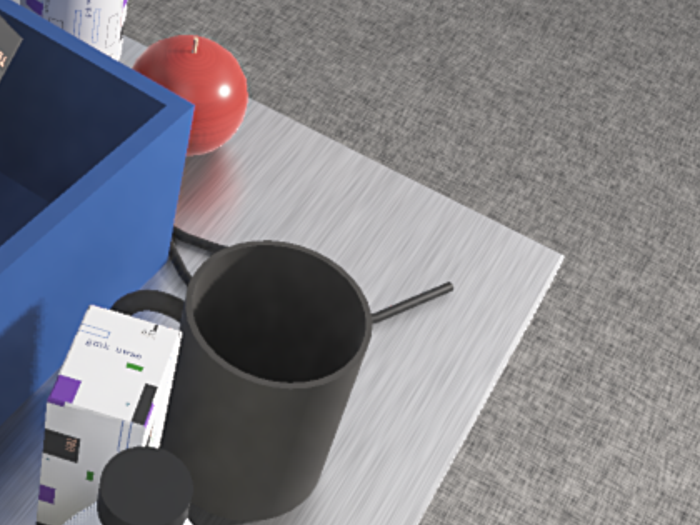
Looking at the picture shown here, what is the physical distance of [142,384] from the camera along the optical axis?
472mm

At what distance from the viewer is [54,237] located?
590 mm

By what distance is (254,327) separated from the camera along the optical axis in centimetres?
66.6

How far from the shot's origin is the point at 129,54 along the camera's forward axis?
0.855 m

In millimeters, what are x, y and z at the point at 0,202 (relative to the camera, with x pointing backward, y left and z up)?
(-743, 198, 34)

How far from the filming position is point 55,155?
72.2 cm

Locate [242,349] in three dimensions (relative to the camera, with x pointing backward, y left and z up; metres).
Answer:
(-0.679, 0.055, -0.044)

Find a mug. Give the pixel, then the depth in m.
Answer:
(267,335), 0.671 m

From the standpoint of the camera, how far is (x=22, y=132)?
2.379ft

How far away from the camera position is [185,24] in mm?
2064

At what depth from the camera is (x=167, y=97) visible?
65.7 centimetres
